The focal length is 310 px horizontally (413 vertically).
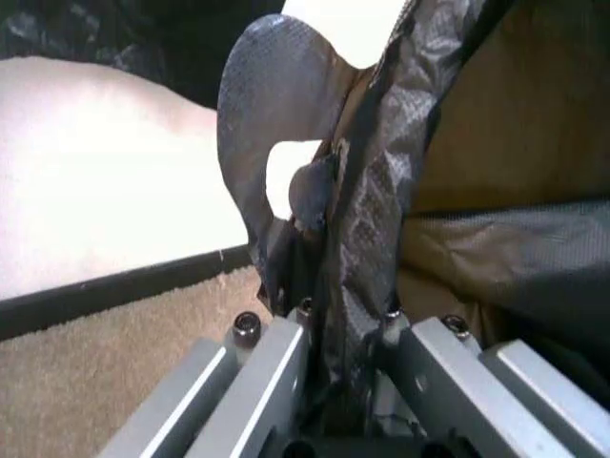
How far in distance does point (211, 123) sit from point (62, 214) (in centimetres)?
19.6

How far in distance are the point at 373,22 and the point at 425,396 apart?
1.724ft

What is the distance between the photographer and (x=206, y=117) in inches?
16.47

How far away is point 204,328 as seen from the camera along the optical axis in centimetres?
55.7

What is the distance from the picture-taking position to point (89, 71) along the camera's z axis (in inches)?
12.00

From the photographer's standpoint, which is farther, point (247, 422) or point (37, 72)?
point (37, 72)

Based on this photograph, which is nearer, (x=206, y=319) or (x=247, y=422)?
(x=247, y=422)

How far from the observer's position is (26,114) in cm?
29.0

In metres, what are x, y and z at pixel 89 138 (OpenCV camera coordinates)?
(-0.233, -0.076, 0.336)

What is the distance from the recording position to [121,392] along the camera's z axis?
433mm

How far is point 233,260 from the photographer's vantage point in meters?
0.653

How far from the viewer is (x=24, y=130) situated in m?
0.296

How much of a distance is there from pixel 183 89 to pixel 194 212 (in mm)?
182

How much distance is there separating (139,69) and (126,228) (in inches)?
7.12

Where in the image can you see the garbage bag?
[381, 172]

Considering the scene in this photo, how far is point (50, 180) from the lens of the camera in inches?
13.16

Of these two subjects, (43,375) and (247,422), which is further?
(43,375)

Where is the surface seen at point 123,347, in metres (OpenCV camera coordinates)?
(-0.273, 0.133, 0.470)
